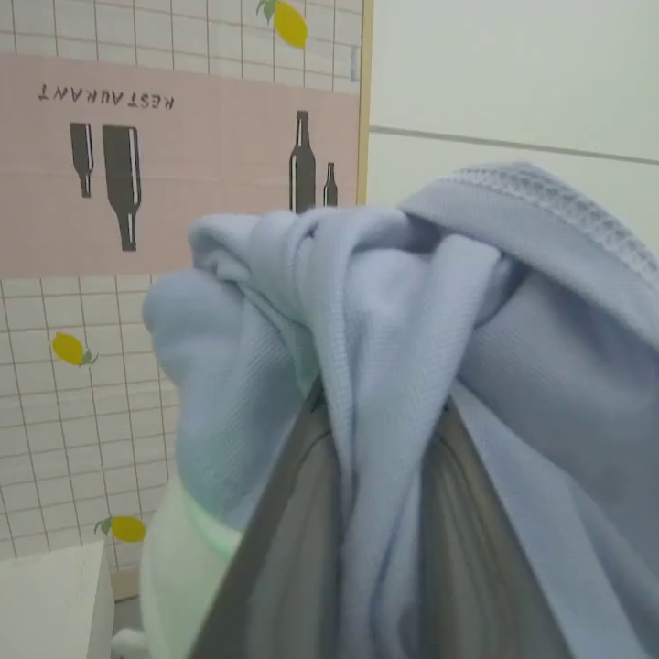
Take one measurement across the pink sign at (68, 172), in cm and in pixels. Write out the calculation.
Physical size ≈ 30.3 cm
Opposite edges: (68, 60), (68, 275)
Size in the image = 275 − 60 = 215 px
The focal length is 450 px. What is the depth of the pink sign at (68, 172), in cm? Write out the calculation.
Depth = focal length × physical size / size in the image = 450 × 30.3 / 215 = 63.4 cm
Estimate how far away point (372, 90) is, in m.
0.745
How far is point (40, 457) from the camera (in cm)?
72.2
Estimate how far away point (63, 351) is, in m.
0.695
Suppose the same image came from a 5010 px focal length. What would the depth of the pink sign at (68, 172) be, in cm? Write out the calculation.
Depth = focal length × physical size / size in the image = 5010 × 30.3 / 215 = 706.1 cm
